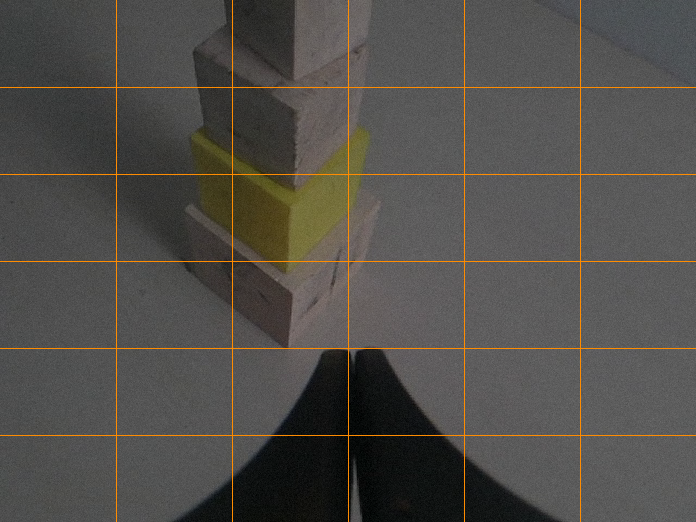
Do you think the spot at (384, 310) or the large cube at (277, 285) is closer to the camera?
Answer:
The large cube at (277, 285).
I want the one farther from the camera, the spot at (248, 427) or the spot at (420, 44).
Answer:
The spot at (420, 44).
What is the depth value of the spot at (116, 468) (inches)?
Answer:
11.4 inches.
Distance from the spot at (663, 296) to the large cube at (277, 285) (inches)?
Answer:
11.5 inches.
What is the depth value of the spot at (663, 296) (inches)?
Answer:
15.6 inches.
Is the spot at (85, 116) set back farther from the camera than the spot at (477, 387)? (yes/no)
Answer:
Yes.
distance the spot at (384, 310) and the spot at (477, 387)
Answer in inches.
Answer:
3.0 inches.
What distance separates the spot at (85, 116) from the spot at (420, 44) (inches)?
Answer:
12.3 inches.
